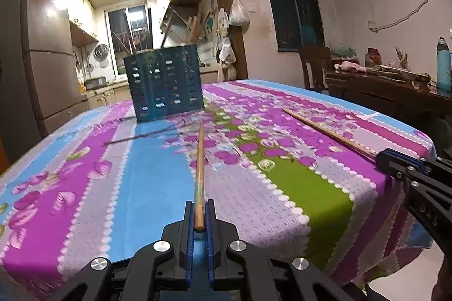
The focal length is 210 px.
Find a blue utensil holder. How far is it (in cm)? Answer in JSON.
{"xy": [165, 82], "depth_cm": 37.5}
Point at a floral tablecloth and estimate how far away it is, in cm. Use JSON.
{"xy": [149, 185], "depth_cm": 18.5}
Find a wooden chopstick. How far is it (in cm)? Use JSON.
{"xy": [199, 166], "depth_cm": 19.2}
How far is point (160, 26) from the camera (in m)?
2.92
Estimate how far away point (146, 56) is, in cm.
34.8
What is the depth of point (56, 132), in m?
0.50
